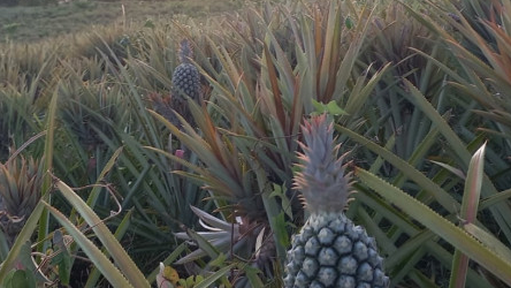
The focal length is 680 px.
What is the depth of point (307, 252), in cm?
98.4
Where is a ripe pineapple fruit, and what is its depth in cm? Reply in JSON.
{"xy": [185, 78], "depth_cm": 217.3}
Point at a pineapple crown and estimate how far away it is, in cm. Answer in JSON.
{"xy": [321, 168], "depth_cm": 97.2}
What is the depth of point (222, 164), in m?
1.441
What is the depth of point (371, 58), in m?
1.875
